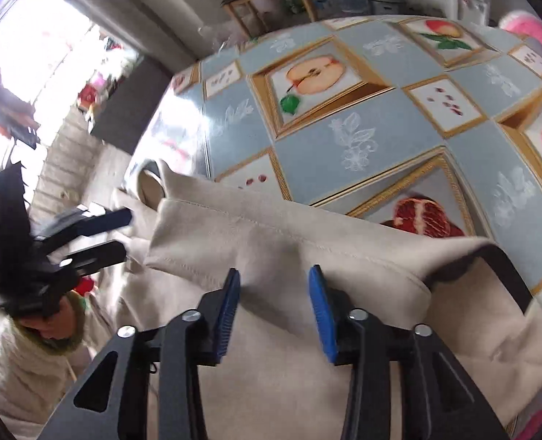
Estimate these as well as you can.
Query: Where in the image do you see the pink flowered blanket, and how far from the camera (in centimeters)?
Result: I can't spot any pink flowered blanket.
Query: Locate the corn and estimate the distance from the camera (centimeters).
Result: The camera can't see the corn from here.
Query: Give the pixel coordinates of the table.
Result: column 366, row 149
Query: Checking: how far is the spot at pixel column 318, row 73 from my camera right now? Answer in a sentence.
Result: In this image, the depth of the spot at pixel column 318, row 73 is roughly 21.3cm.
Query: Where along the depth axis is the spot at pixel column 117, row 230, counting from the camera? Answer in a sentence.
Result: The spot at pixel column 117, row 230 has a depth from the camera of 25.9cm.
